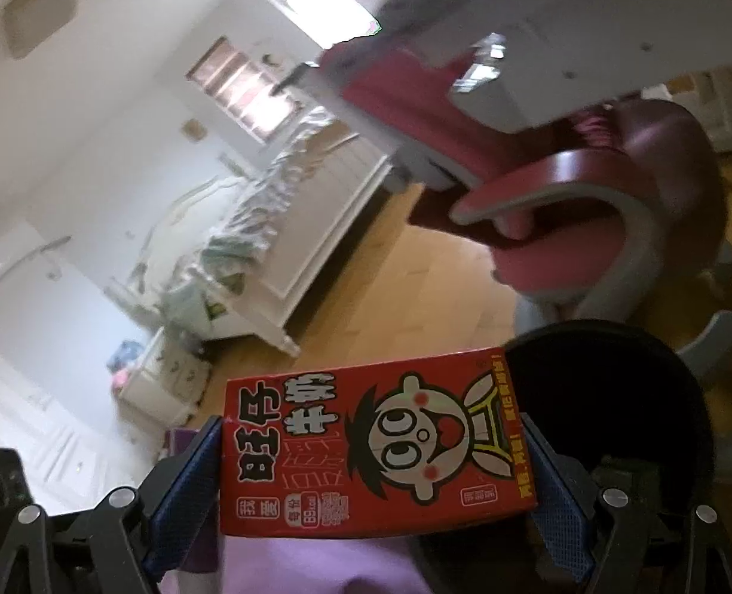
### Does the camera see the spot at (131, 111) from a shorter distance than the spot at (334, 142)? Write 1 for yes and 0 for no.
0

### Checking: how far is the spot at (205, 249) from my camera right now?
175 cm

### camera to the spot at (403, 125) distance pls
40 cm

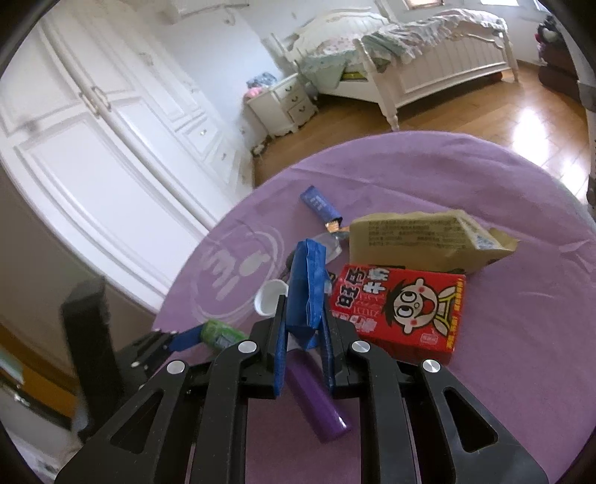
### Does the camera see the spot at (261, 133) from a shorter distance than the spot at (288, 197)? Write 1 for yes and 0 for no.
0

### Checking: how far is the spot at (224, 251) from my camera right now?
33 cm

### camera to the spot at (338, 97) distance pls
251 cm

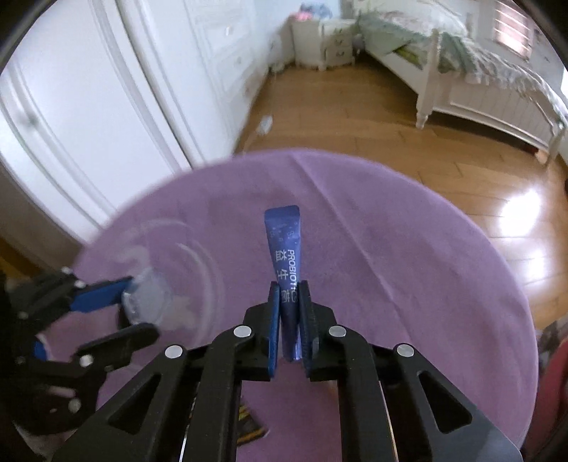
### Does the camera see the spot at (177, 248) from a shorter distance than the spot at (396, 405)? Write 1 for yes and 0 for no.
0

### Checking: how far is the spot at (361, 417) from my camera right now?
4 cm

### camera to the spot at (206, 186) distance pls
22 cm

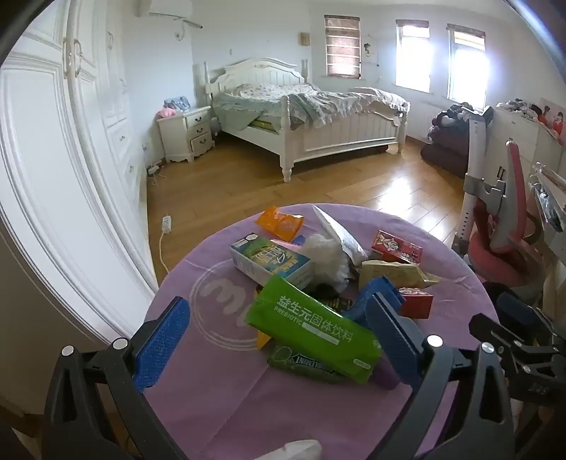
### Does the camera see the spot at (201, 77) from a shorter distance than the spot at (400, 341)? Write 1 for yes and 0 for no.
0

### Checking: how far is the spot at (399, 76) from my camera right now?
260 cm

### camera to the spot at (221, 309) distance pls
28 cm

